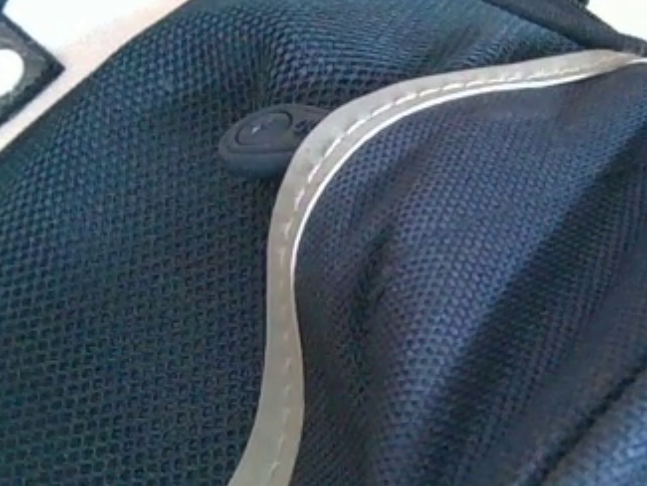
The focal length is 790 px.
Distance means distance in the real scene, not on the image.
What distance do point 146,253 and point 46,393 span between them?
3.1 cm

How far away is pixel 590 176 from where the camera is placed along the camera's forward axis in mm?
92

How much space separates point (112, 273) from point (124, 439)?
0.032m

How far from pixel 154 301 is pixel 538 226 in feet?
0.274

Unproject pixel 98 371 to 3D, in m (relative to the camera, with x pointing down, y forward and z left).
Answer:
(0.023, 0.147, 0.040)

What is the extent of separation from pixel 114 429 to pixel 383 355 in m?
0.074

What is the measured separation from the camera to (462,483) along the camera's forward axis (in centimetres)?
6.9

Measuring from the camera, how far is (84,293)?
0.503 feet

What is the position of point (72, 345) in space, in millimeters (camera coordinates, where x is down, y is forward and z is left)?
(19, 150, 46)

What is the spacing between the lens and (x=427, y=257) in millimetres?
89

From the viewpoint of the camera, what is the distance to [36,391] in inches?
5.85

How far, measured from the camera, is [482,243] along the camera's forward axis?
88 millimetres

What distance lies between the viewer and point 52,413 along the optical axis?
14.6 cm

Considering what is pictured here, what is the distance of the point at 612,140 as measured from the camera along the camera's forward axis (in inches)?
3.73

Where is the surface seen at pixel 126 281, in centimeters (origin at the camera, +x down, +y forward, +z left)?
(0.7, 15.2, 3.7)

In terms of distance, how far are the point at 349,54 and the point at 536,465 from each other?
97 millimetres

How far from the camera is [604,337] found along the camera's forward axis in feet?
0.239

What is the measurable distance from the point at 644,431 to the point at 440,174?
0.044 metres
